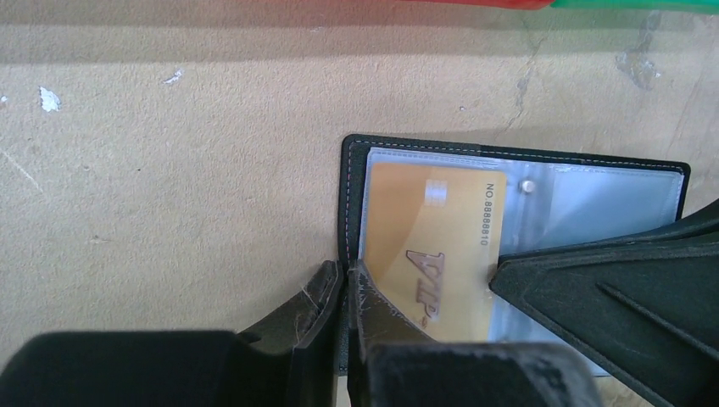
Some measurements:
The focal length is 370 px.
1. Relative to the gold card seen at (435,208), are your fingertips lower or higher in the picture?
Lower.
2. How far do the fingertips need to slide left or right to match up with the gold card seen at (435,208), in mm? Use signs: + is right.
37
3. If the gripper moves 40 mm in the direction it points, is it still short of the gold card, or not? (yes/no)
No.
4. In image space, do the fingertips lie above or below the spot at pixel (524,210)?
Below.
